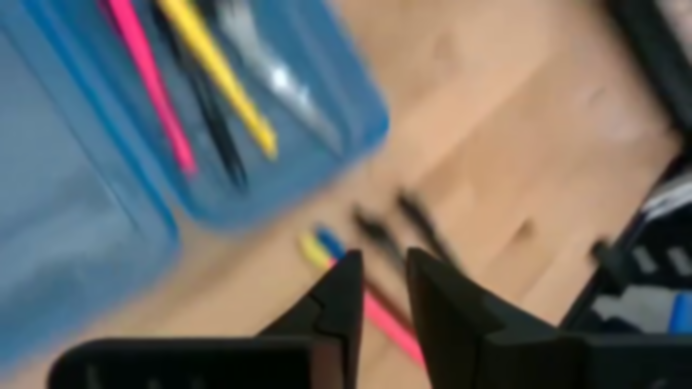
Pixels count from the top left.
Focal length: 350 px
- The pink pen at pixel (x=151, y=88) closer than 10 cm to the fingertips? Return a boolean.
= false
